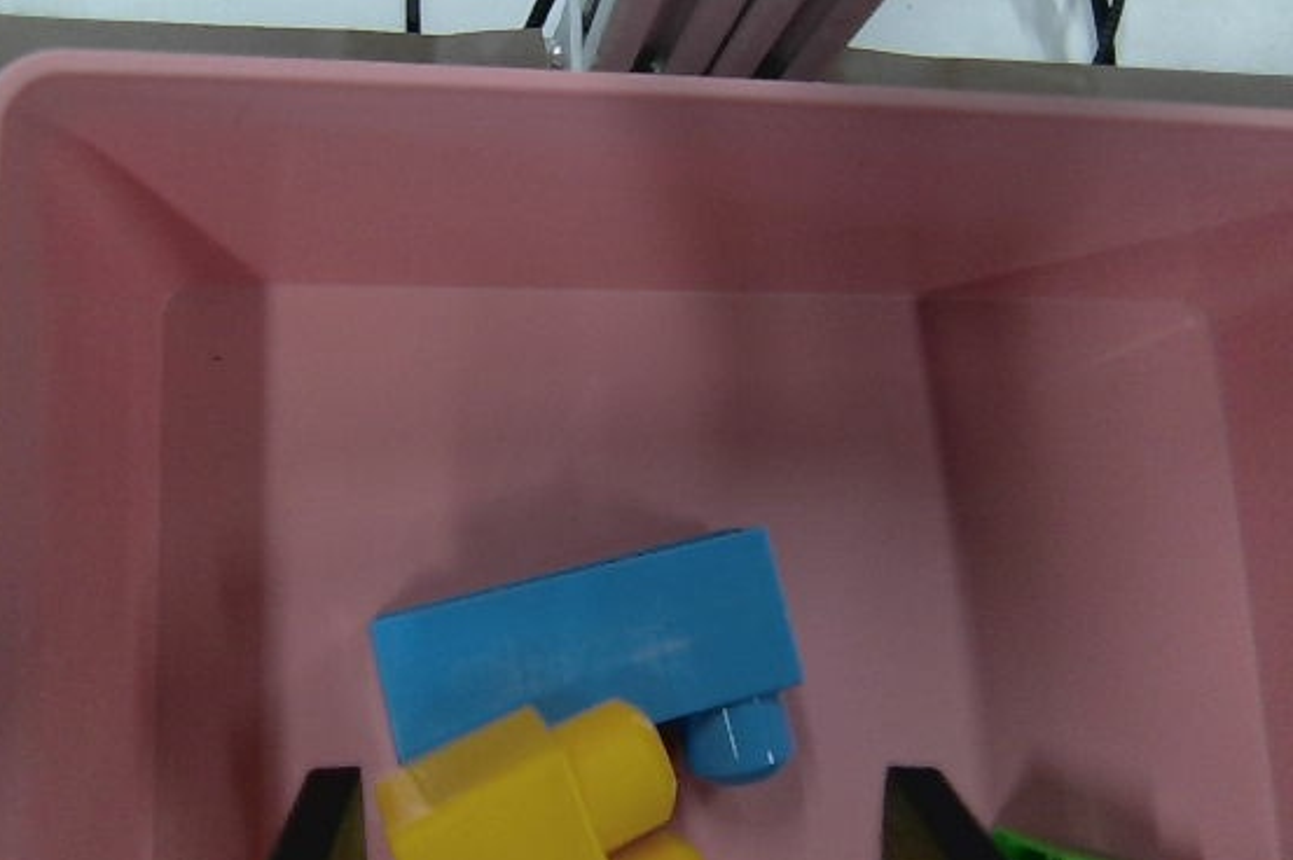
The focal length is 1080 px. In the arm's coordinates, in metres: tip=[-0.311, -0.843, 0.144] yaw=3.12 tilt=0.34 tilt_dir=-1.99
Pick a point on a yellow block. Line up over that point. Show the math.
Yellow block: pixel (506, 823)
Where the gripper would land: (560, 746)
Gap right in the image ~ -0.012 m
Gap up in the image ~ -0.015 m
Image right, in the arm's axes = (cos(yaw), sin(yaw)) = (cos(3.12), sin(3.12)) = (-1.000, 0.022)
Image up, in the arm's axes = (-sin(yaw), cos(yaw)) = (-0.022, -1.000)
Move = gap right * image right + gap up * image up = -0.012 * (-1.000, 0.022) + (-0.015) * (-0.022, -1.000) = (0.012, 0.015) m
Goal = tip + move = (-0.311, -0.843) + (0.012, 0.015) = (-0.299, -0.828) m
Length of the move = sqrt(0.012**2 + 0.015**2) = 0.019 m
Lined up already (within 0.02 m)? 0.019 < 0.02, so yes
